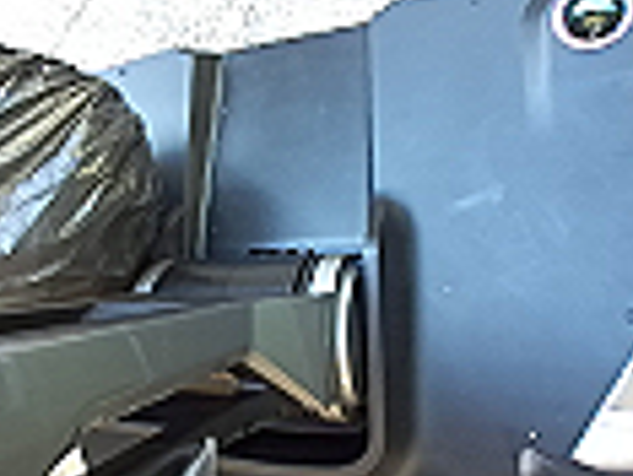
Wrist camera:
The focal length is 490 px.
In terms of distance from the camera, does pixel (370, 35) exceed pixel (240, 35)?
=> No
Which one's further back, pixel (267, 316) or pixel (51, 181)?
=> Pixel (51, 181)
What distance separates pixel (370, 35) from pixel (213, 343), in cm?
=> 33.3cm
What depth would a depth sensor at the camera report for pixel (56, 13), in cm?
=> 87.5cm
what is distance of pixel (440, 213) to the camera
Give it in cm.
=> 40.3cm
What is the distance between the camera and pixel (213, 343), in cm?
=> 22.5cm
